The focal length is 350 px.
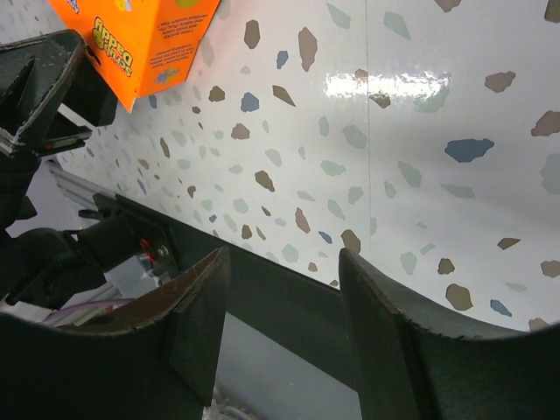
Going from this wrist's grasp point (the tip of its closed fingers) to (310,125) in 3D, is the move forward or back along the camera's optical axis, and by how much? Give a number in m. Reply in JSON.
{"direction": "forward", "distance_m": 0.052}

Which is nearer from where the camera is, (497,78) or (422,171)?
(497,78)

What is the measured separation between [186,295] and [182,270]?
1.195 ft

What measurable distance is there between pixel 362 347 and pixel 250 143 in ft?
0.57

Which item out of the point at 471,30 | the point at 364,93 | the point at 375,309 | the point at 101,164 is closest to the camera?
the point at 375,309

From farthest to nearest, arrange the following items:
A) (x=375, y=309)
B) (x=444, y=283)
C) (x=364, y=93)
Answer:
(x=444, y=283) → (x=364, y=93) → (x=375, y=309)

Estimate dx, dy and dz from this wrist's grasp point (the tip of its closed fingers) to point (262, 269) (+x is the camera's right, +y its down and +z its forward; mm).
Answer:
(-20, 32, 165)

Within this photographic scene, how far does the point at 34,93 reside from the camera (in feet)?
0.73

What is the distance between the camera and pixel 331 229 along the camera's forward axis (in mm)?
234

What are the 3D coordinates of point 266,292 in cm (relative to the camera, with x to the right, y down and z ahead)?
(-2.0, 7.3, 32.7)

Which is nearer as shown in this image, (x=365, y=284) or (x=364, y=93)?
(x=365, y=284)

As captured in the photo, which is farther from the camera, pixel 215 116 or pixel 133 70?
pixel 215 116

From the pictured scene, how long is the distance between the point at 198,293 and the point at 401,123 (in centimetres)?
12.5

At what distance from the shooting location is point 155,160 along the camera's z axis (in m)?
0.35

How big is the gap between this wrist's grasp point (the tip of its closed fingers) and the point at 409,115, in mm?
88

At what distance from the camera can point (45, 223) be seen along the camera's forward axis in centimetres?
64.8

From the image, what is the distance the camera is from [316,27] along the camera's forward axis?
169 millimetres

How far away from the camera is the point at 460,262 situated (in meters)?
0.18

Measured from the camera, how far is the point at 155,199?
40.0 centimetres

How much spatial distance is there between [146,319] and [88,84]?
27.7 centimetres

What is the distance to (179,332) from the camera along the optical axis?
0.08 m

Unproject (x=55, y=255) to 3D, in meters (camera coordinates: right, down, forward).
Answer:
(-0.256, 0.044, 0.376)

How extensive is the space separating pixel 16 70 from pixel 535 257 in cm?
31.5

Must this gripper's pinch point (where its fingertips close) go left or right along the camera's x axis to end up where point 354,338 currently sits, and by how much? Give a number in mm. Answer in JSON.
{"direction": "right", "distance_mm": 24}

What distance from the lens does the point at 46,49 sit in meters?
0.21

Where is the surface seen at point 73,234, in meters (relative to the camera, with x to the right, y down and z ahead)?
(-0.272, 0.024, 0.435)

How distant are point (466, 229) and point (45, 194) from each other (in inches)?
28.29
